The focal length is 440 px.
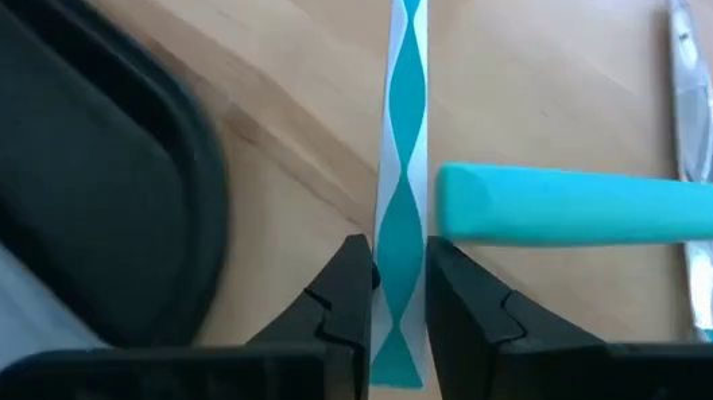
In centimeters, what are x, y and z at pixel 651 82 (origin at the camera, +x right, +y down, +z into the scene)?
(10.1, -4.0, 14.5)

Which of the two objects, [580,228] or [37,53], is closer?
[580,228]

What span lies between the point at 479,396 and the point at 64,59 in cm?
18.8

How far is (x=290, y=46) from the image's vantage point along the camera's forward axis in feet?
0.53

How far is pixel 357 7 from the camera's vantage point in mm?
163

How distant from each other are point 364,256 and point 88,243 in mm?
116

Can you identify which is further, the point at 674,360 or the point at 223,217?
the point at 223,217

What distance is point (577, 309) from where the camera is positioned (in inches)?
5.34

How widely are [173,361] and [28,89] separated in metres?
0.19

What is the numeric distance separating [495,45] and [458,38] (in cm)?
1.3

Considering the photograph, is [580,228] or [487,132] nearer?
[580,228]

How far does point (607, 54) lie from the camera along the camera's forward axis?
0.15 m

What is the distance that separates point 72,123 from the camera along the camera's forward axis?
0.17 m

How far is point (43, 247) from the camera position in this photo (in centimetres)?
15.7

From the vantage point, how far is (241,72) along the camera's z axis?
16.3 centimetres

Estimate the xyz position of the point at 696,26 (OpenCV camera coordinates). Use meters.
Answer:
(0.118, -0.060, 0.147)

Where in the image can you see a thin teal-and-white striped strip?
(400, 121)

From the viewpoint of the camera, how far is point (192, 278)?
149mm
